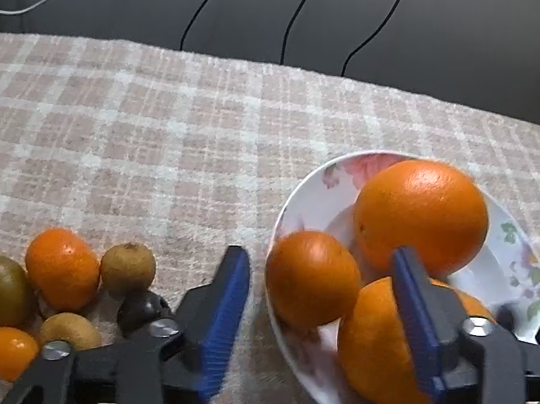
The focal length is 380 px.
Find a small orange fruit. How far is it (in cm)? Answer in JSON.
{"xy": [313, 275], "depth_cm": 13.0}
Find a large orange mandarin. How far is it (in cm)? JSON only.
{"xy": [425, 205], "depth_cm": 17.3}
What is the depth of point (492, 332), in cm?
7.4
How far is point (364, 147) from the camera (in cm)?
28.4
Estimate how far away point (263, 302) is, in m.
0.18
